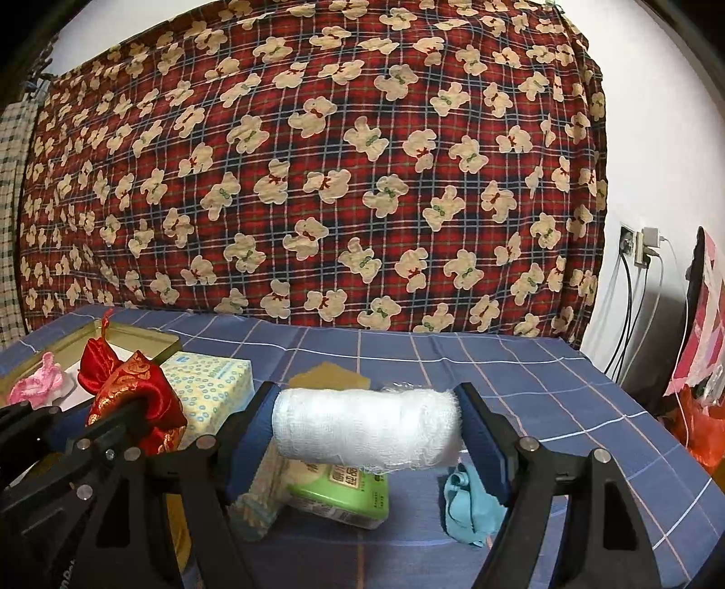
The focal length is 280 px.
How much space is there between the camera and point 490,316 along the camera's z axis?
20.02 inches

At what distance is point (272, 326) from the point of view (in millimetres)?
462

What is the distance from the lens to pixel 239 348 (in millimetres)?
378

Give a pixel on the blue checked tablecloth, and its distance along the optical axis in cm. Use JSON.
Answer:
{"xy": [498, 376], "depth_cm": 36.2}

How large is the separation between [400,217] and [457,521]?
43.1cm

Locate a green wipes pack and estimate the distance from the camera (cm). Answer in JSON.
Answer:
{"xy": [344, 494], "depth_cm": 14.4}

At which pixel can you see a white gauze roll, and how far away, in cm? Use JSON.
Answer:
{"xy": [367, 431], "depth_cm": 9.7}

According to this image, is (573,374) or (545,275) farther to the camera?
(545,275)

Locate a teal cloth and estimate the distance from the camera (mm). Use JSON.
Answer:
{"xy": [467, 503], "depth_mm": 156}

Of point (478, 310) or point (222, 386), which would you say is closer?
point (222, 386)

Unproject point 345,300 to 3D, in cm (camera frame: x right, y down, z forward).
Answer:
(-3.7, -2.0, 49.1)

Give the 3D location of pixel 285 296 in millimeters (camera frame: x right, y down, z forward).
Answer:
(-143, -27, 481)

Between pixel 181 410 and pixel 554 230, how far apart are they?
61.5cm

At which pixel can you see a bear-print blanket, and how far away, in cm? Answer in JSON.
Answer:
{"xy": [316, 159], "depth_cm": 39.4}

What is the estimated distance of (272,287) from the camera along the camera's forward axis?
1.539 feet

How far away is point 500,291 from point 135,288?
0.758 metres

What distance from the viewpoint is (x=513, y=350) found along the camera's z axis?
0.449m

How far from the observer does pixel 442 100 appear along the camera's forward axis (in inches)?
14.68

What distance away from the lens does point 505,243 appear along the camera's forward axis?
45.0cm

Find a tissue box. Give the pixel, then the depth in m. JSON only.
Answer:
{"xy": [210, 384], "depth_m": 0.199}

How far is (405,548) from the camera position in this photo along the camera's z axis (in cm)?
13.0

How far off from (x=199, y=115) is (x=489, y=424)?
1.902ft

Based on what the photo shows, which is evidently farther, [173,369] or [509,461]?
[173,369]
